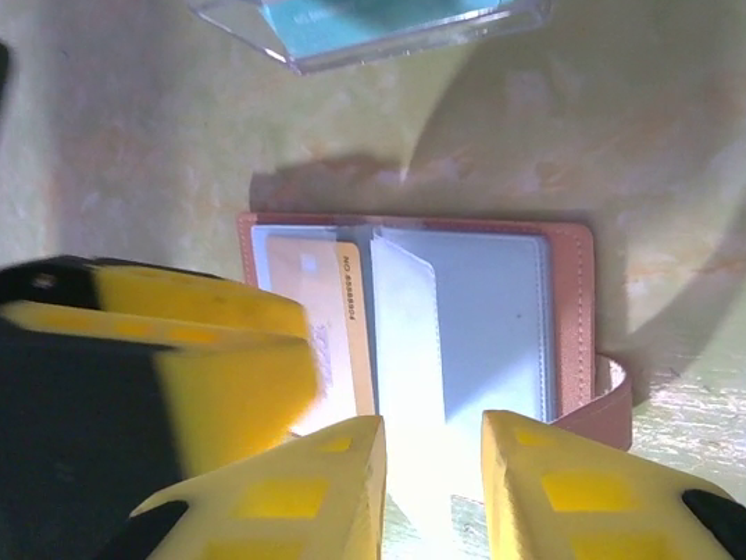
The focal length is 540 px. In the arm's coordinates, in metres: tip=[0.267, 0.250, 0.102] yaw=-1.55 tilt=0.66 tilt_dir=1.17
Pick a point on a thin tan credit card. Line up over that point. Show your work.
Thin tan credit card: pixel (350, 257)
Spot straight below the gripper: (598, 304)
Error right in the image: about -0.088 m
Error up in the image: about 0.007 m
Image right, in the arm's axes = (cos(yaw), sin(yaw)) = (cos(-1.55), sin(-1.55)) = (0.021, -1.000)
Image up, in the arm's axes = (-sin(yaw), cos(yaw)) = (1.000, 0.021)
Move = error right * image right + error up * image up = -0.088 * (0.021, -1.000) + 0.007 * (1.000, 0.021) = (0.005, 0.088) m
New position = tip + move = (0.267, 0.250) + (0.005, 0.088) = (0.272, 0.338) m
Distance to move = sqrt(0.005^2 + 0.088^2) = 0.088 m
Lined up before the move (within 0.02 m)? 0.088 >= 0.02, so no
